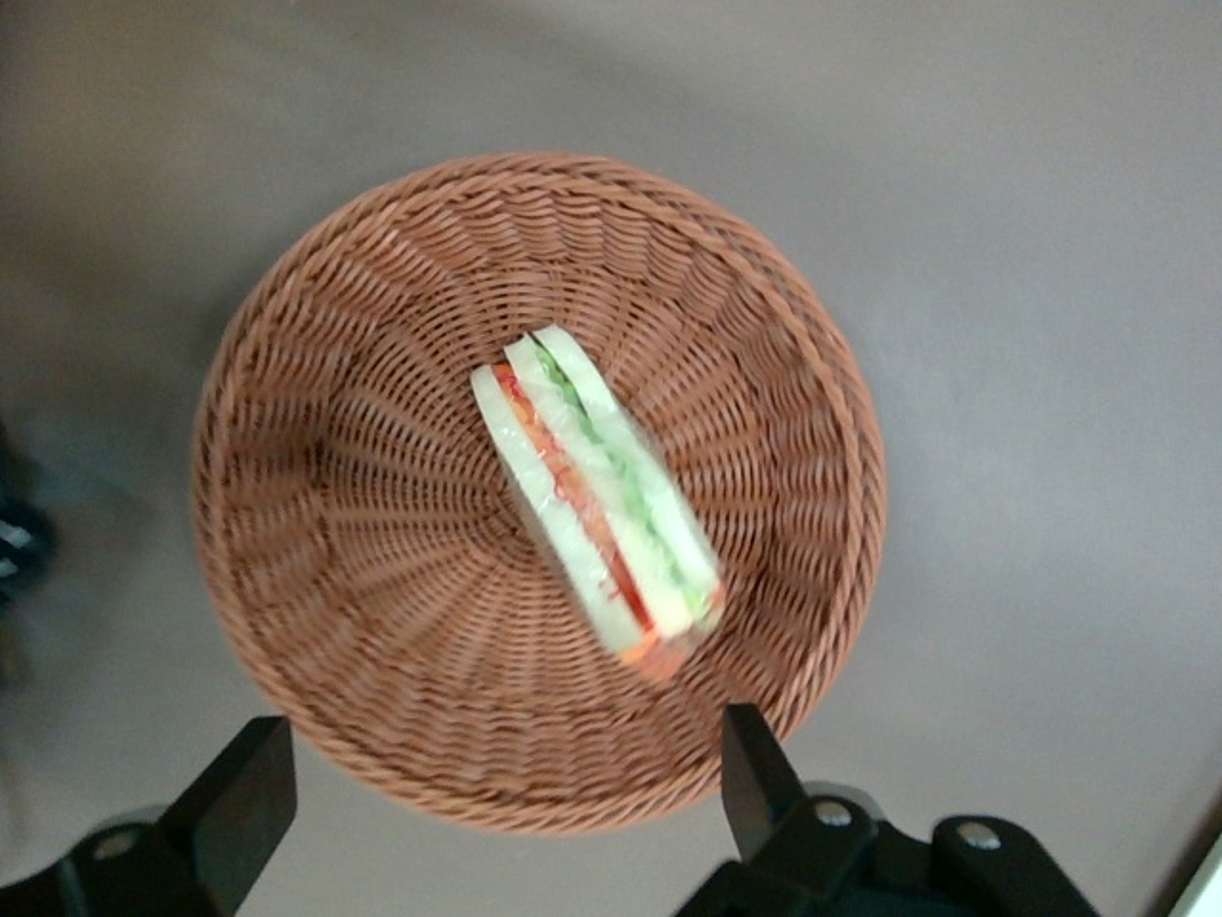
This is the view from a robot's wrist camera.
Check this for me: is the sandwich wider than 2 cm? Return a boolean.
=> true
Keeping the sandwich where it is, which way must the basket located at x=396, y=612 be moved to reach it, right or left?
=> right
